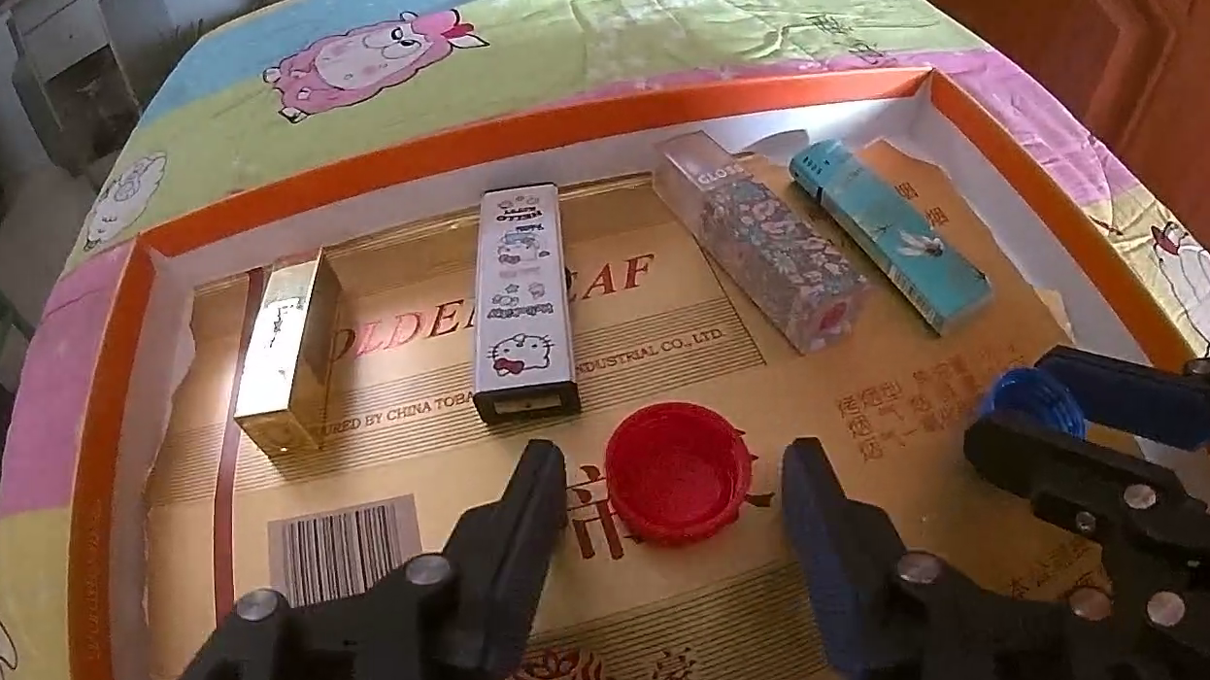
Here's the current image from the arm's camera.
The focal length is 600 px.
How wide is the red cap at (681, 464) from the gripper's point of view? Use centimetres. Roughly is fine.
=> 3
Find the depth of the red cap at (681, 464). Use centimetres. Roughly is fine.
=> 13
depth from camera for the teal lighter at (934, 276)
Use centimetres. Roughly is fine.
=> 16
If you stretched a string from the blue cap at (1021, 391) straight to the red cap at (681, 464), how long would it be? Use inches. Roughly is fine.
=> 4
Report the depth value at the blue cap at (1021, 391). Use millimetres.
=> 136
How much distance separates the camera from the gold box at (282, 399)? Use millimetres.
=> 118
